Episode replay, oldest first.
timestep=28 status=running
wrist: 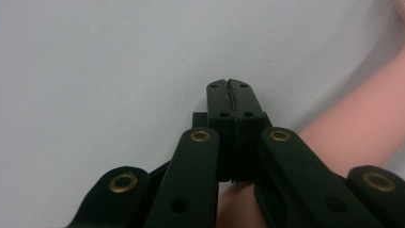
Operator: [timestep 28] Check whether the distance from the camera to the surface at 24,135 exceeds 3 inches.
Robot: Yes
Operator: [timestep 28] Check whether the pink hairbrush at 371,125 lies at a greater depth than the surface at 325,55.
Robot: No
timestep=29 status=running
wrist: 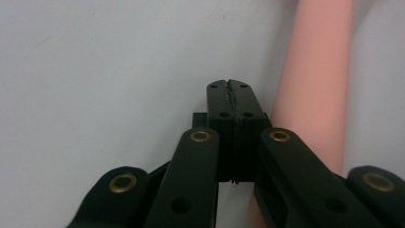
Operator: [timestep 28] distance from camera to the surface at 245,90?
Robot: Approximately 3.9 inches
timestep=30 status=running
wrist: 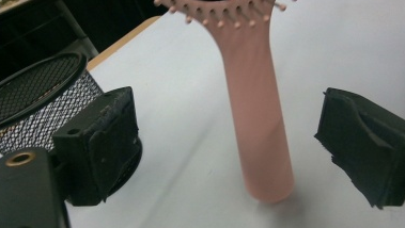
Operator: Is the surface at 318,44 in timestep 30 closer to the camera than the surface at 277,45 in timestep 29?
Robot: No
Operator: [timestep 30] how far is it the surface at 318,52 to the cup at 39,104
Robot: Approximately 10.4 inches
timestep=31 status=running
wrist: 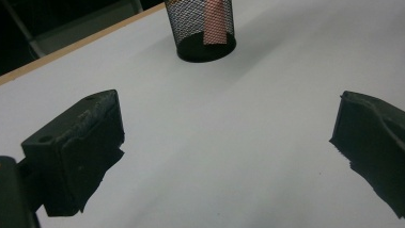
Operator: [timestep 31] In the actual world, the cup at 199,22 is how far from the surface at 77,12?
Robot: Approximately 65.4 inches
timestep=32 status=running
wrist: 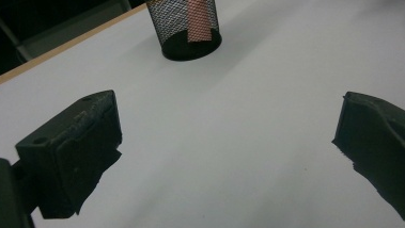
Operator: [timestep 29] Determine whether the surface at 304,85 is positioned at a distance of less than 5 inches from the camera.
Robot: Yes
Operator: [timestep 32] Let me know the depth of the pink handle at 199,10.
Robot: Approximately 10.3 inches
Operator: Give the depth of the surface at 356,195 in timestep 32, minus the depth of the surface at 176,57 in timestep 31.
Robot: -7.3 inches
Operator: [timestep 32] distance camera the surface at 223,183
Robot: Approximately 6.3 inches
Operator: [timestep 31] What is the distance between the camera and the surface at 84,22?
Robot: Approximately 62.3 inches
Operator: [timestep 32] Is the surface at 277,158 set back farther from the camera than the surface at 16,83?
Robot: No
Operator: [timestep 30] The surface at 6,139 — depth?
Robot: Approximately 5.8 inches
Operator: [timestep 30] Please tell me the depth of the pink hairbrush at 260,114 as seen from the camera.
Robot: Approximately 4.3 inches
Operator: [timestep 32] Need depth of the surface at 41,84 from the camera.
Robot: Approximately 12.9 inches
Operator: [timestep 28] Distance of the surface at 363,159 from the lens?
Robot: Approximately 3.0 inches
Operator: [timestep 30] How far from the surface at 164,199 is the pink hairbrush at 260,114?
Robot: Approximately 4.4 inches
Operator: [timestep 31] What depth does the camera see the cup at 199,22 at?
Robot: Approximately 10.6 inches
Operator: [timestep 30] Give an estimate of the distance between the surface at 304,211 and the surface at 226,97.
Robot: Approximately 5.4 inches
